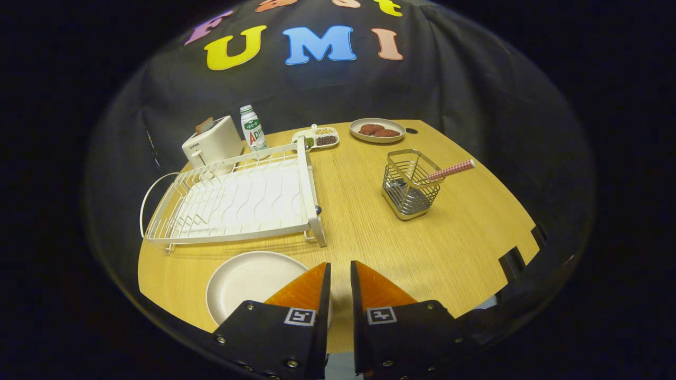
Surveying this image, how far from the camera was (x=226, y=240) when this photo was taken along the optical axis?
21.4cm

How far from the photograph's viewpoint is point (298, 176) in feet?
1.264

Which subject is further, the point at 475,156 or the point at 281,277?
the point at 475,156

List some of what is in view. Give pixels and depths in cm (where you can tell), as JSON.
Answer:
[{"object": "wooden table", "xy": [449, 248], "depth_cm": 21.6}, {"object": "wire basket", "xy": [411, 184]}, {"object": "small bottle", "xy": [252, 127], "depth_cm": 39.0}, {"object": "white toaster", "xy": [213, 141], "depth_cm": 33.1}, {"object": "white dish rack", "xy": [237, 201], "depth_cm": 32.6}, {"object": "divided snack tray", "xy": [319, 138], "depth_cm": 53.2}]

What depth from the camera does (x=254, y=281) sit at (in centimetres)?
18.4

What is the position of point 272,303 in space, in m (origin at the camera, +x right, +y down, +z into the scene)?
(-0.041, 0.070, 0.075)

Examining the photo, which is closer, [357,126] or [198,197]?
[198,197]

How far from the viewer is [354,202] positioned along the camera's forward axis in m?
0.310

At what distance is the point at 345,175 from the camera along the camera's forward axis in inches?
14.98

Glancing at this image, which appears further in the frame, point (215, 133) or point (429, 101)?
point (429, 101)

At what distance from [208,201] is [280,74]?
0.718 m

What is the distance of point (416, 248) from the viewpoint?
0.224m

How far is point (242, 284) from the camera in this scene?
17.9cm

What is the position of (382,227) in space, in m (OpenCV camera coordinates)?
(0.061, 0.055, 0.260)

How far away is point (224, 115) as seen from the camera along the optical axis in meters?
0.623

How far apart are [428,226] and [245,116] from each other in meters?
0.515

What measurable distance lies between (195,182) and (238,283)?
424 mm

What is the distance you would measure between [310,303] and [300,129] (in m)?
0.709
